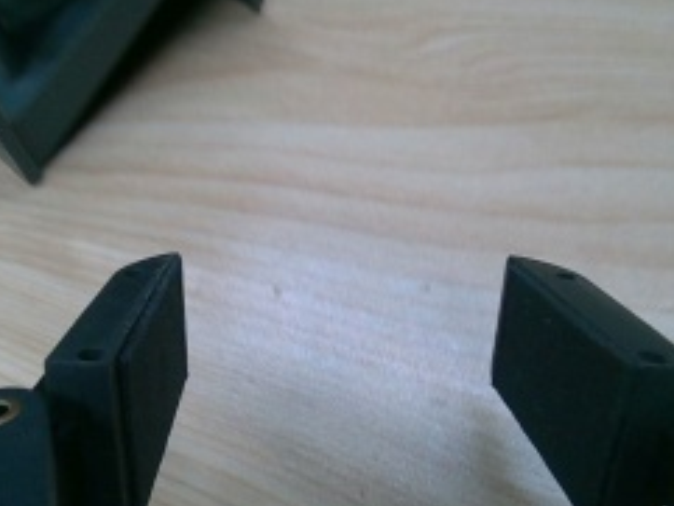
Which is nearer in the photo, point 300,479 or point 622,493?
point 622,493

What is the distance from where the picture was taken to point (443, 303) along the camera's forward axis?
5.30 inches

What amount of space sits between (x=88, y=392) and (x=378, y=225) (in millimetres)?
92

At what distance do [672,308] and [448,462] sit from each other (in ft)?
0.19

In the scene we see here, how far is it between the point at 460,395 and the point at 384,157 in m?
0.07

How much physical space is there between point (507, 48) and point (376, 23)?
0.04 metres

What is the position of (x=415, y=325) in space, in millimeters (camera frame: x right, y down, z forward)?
(17, 16, 132)

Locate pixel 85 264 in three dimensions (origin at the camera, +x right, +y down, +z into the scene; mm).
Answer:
(-63, 3, 148)

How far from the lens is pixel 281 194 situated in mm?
155

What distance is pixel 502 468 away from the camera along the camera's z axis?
115 millimetres

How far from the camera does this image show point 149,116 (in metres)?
0.18

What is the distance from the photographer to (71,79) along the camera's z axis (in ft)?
0.52

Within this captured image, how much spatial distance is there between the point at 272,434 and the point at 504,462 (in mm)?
45

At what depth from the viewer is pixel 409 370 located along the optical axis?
4.99 inches

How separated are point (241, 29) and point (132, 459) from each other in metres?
0.16

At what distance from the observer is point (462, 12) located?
0.618 feet

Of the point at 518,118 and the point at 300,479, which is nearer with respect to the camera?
the point at 300,479

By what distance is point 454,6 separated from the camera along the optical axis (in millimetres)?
190

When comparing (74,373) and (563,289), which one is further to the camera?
(563,289)

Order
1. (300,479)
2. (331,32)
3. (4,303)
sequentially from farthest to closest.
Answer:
(331,32), (4,303), (300,479)

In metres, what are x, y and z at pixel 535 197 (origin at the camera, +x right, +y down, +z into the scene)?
(0.047, -0.013, 0.148)

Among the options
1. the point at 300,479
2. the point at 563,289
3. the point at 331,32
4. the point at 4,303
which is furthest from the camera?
the point at 331,32

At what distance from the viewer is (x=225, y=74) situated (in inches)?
7.21
